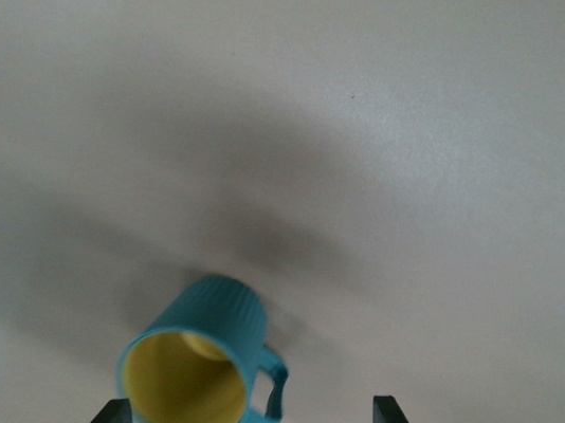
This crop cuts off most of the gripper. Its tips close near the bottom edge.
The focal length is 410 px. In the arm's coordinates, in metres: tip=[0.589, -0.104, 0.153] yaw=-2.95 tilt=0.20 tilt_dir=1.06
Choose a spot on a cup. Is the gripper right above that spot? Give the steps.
Cup: at (196, 367)
Where the gripper would land: (290, 279)
Error right in the image ≈ -0.071 m
Error up in the image ≈ -0.067 m
Image right, in the arm's axes = (cos(yaw), sin(yaw)) = (cos(-2.95), sin(-2.95)) = (-0.982, -0.190)
Image up, in the arm's axes = (-sin(yaw), cos(yaw)) = (0.190, -0.982)
Move = error right * image right + error up * image up = -0.071 * (-0.982, -0.190) + (-0.067) * (0.190, -0.982) = (0.057, 0.079) m
Target = tip + move = (0.589, -0.104) + (0.057, 0.079) = (0.646, -0.025) m
Length of the move = sqrt(0.057^2 + 0.079^2) = 0.097 m
Lined up (within 0.02 m)? 0.097 >= 0.02, so no
